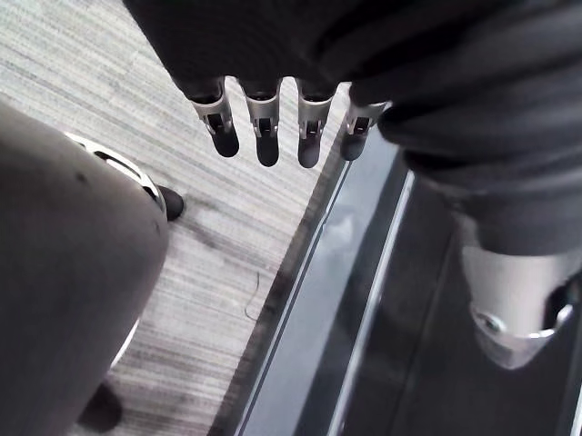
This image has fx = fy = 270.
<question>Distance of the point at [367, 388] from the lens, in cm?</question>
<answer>Somewhere near 58.3 cm.</answer>
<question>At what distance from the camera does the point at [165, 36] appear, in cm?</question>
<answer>Somewhere near 7.1 cm.</answer>
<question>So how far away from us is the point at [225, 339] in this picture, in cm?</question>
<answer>Maybe 59.7 cm.</answer>
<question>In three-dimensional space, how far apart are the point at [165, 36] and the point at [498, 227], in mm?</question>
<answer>Around 97 mm.</answer>
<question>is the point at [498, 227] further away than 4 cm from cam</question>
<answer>yep</answer>
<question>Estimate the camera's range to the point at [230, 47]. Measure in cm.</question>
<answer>The point at [230, 47] sits about 7.1 cm away.</answer>
